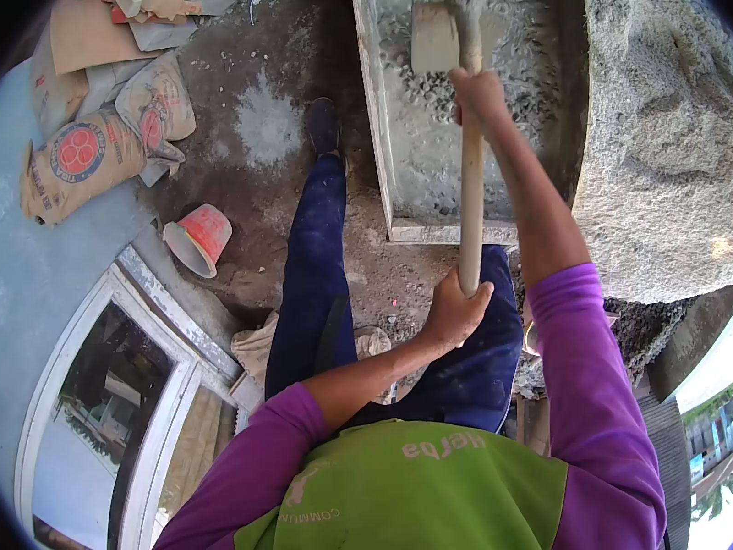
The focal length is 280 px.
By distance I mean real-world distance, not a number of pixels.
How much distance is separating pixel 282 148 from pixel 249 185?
0.216 metres

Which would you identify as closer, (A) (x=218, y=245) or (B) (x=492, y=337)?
(B) (x=492, y=337)

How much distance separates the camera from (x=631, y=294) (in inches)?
29.23

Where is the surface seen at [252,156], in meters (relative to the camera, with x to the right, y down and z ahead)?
(-0.415, -0.425, 0.890)

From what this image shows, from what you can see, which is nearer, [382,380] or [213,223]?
[382,380]

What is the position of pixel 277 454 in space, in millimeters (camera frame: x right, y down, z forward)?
(-102, 198, 255)

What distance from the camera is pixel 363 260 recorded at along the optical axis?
1131 mm

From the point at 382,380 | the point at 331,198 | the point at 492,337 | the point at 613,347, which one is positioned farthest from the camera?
the point at 331,198

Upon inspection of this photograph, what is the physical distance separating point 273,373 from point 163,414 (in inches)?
39.35

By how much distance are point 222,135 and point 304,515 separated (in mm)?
1097

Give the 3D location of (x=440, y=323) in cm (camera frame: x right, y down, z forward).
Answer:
(10.2, 6.6, 37.6)

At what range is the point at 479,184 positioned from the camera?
36.2cm

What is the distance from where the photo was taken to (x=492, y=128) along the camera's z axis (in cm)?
30.2

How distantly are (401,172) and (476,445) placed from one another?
0.661m

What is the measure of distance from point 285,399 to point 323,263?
28.4cm

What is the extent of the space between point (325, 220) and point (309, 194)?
0.095 meters

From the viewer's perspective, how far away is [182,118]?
29.12 inches

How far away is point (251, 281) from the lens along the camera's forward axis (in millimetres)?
1214

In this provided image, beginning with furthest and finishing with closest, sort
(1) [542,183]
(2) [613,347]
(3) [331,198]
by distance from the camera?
(3) [331,198], (1) [542,183], (2) [613,347]

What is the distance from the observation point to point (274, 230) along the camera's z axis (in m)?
1.089

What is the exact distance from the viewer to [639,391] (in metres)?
1.071

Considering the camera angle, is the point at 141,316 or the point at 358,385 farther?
the point at 141,316

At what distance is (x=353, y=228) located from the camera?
1029 mm
